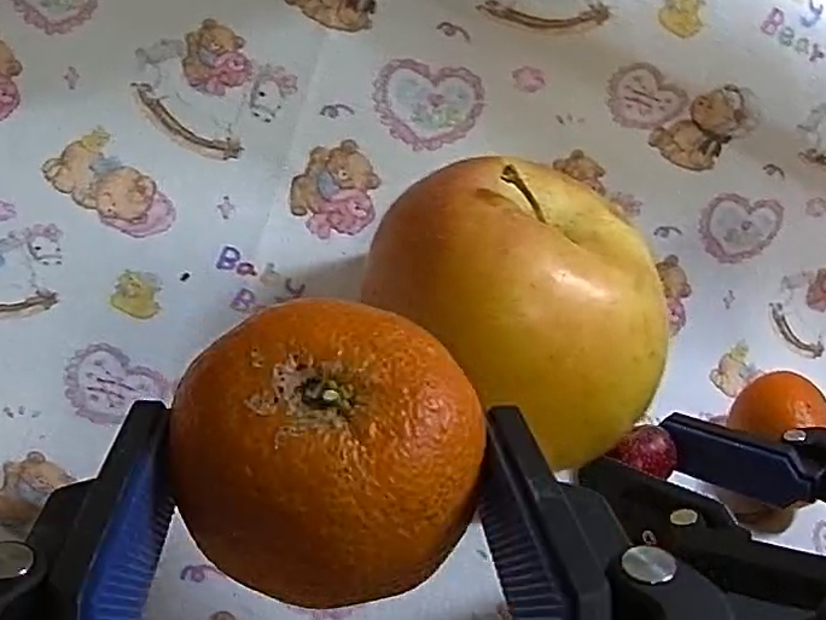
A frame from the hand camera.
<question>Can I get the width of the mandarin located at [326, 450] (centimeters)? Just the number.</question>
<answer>4.6</answer>
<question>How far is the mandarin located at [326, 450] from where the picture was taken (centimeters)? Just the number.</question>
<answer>9.7</answer>
